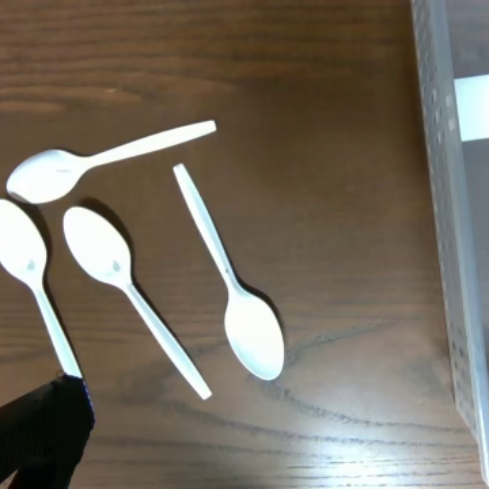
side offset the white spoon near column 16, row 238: 0.203 meters to the left
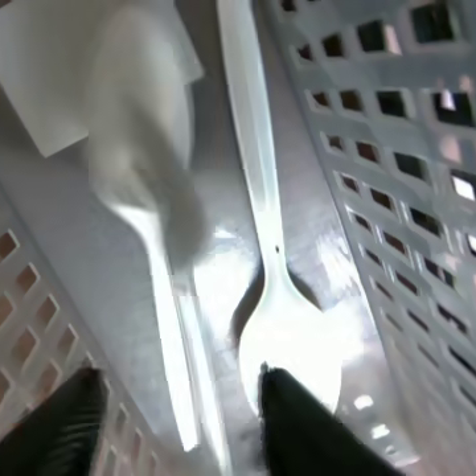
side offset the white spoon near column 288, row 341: 0.045 meters to the right
